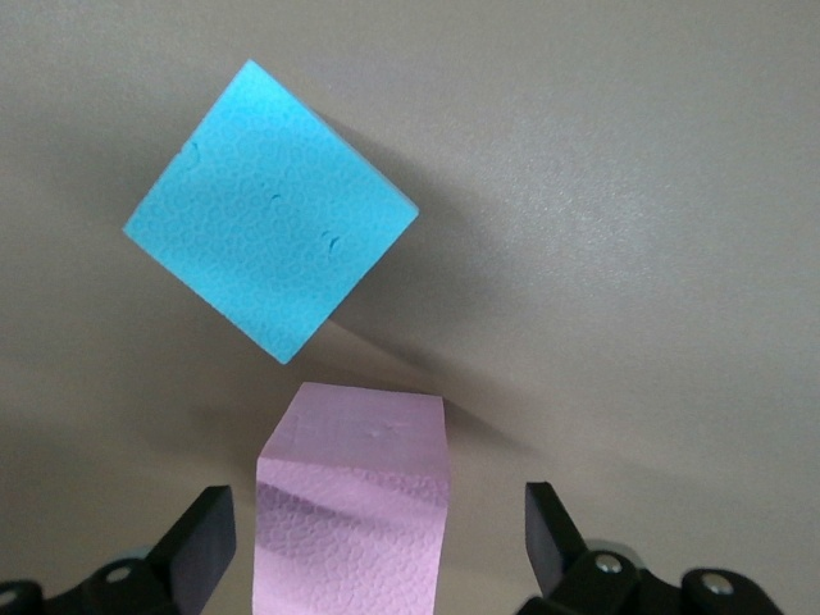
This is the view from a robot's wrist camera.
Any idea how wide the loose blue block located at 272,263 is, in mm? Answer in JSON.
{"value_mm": 57}
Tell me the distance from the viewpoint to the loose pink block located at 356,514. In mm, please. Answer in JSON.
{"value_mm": 150}
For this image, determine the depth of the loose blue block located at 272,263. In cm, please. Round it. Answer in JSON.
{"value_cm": 13}
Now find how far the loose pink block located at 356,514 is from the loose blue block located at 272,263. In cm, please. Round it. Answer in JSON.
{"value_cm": 8}
